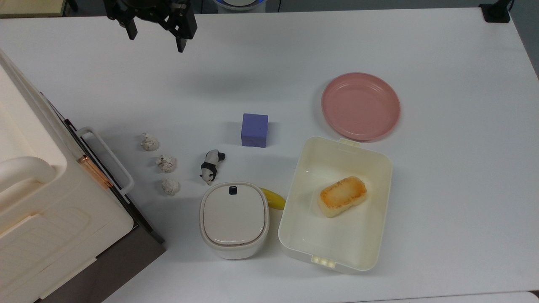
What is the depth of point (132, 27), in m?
0.675
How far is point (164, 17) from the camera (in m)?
0.614
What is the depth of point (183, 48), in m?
0.680
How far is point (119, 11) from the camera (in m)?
0.649
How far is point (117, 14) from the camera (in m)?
0.646
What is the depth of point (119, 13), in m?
0.648
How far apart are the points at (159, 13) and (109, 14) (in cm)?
10.1
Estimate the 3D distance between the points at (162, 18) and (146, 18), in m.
0.031
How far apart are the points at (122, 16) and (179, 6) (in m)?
0.111
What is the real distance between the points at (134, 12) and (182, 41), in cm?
9.0
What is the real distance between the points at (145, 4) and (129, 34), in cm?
12.7
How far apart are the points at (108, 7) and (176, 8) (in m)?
0.122
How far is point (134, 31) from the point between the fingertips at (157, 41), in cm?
4.4
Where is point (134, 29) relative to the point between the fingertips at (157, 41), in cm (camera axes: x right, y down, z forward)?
-4.0, -2.1, -0.5
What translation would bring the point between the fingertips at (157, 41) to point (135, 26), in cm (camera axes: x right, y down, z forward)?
-3.8, -2.5, -0.8
